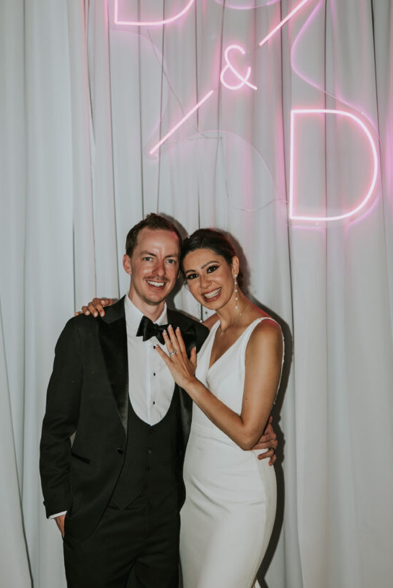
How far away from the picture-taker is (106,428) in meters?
1.73

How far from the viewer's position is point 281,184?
2.30 metres

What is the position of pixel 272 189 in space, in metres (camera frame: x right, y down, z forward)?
(0.35, -0.48, 2.29)

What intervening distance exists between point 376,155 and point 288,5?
798mm

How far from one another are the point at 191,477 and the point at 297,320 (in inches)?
33.5

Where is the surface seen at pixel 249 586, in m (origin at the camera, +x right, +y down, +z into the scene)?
(0.18, 0.99, 1.76)

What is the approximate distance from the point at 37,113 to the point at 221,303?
122cm

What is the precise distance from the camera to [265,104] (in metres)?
2.26

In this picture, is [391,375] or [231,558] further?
[391,375]

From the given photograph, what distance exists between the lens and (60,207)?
7.40 feet

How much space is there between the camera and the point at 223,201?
2.32 m

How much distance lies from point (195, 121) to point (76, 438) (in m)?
1.45

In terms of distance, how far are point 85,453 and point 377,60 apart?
2149 millimetres

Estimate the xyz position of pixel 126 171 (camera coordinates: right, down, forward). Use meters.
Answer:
(-0.32, -0.56, 2.23)

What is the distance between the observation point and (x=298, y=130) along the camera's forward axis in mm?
2257

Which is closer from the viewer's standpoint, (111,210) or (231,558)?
(231,558)

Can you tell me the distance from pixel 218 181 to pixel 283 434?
122cm

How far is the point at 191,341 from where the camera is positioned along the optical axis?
6.45 feet

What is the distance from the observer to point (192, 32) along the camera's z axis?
2.23 m

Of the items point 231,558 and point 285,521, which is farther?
point 285,521

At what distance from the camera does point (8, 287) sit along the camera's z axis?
2310 millimetres
